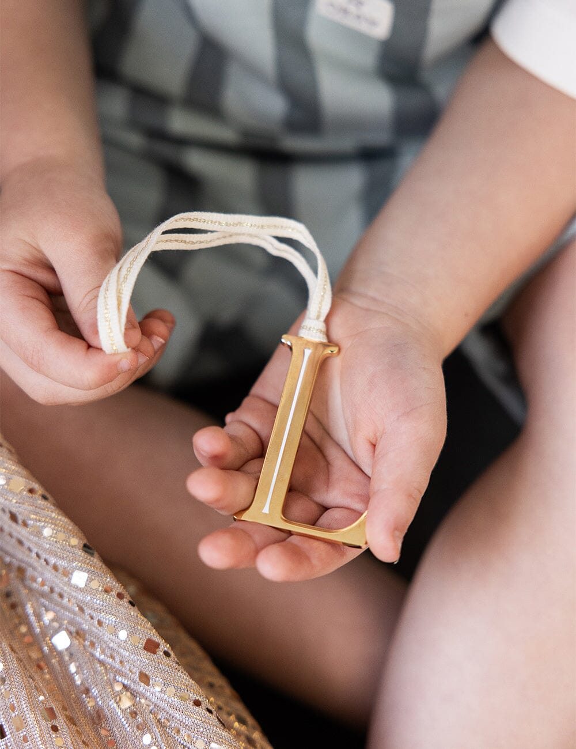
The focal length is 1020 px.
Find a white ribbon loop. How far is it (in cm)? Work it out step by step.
Pixel: (212, 237)
Edge pixels: (105, 280), (318, 251)
Apparent span = √((318 − 105)² + (280 − 251)²) = 215 px
Real span ≈ 7.9 cm
Depth = focal length × real span ÷ apparent span = 1020 × 7.9 ÷ 215 = 37.5 cm
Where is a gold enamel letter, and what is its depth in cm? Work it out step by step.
Pixel: (290, 446)
Edge pixels: (293, 532), (296, 336)
Apparent span = √((296 − 293)² + (532 − 336)²) = 196 px
Real span ≈ 6.7 cm
Depth = focal length × real span ÷ apparent span = 1020 × 6.7 ÷ 196 = 34.9 cm
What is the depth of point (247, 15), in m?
0.43
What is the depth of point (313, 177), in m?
0.48
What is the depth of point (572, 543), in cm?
38.9
